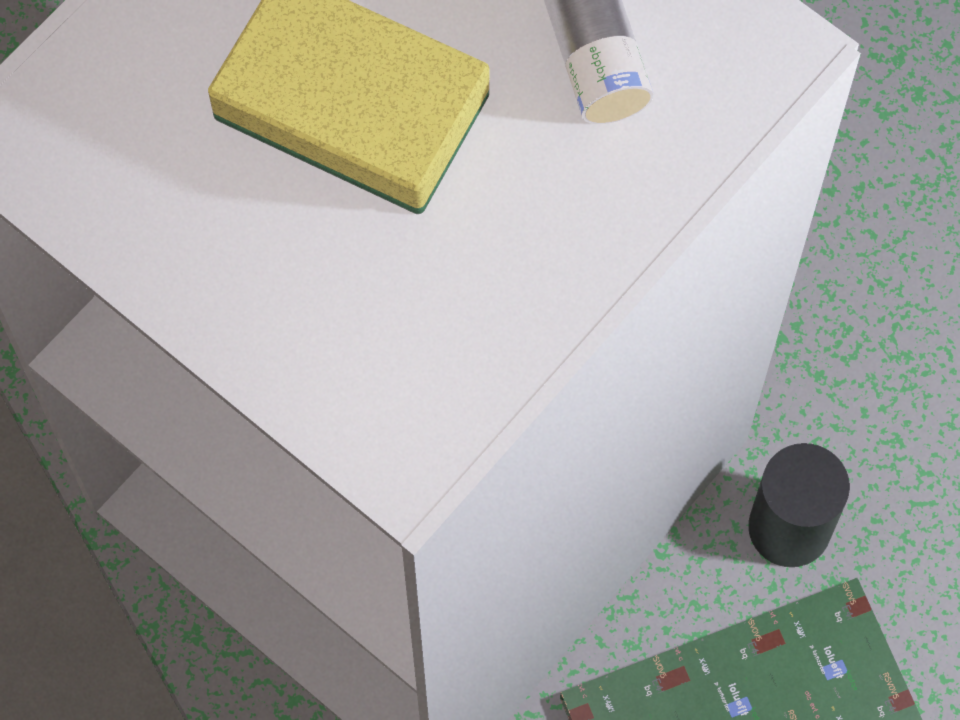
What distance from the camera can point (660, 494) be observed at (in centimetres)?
155.0

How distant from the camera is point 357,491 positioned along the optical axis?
1.117 meters

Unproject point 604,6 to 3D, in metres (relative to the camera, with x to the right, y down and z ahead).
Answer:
(0.055, -0.155, 1.160)

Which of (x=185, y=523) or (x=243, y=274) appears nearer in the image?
(x=243, y=274)

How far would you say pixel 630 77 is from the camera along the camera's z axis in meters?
1.149

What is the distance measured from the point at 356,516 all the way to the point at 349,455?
0.275m

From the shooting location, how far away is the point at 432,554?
1.136 metres

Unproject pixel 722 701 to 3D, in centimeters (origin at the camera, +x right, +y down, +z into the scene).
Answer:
(14.9, 20.9, 162.2)

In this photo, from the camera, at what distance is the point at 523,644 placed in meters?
1.496

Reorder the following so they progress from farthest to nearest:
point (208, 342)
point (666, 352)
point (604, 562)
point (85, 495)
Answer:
point (85, 495) → point (604, 562) → point (666, 352) → point (208, 342)

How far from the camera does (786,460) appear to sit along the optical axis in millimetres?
1600

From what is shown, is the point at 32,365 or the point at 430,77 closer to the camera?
the point at 430,77

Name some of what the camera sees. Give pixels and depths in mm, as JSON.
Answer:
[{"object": "cylinder", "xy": [798, 504], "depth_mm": 1591}]

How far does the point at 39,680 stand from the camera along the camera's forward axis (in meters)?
2.450

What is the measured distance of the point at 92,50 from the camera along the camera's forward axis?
1189 mm

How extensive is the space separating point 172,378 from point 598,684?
0.367 meters

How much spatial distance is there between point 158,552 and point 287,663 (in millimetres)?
110

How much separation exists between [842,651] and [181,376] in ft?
1.543
